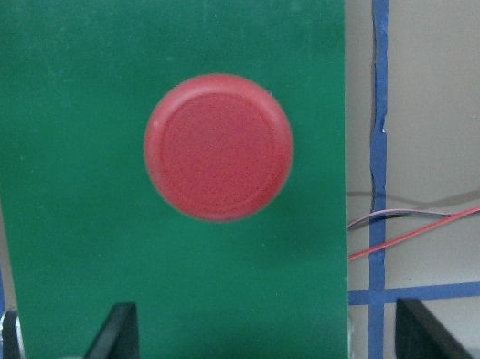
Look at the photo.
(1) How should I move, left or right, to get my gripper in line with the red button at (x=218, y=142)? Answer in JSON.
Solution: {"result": "left"}
